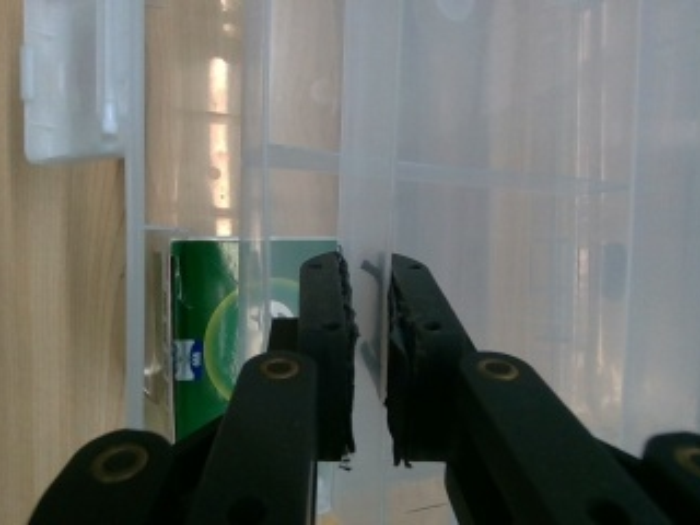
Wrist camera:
point (515, 372) distance from viewpoint (m): 0.073
depth reading for point (569, 112) (m): 0.231
additional distance point (95, 226) beyond point (119, 112) (m): 0.085
point (453, 257) distance from lens (m): 0.214
point (663, 261) range from camera (m): 0.266
point (499, 44) distance from viewpoint (m): 0.212
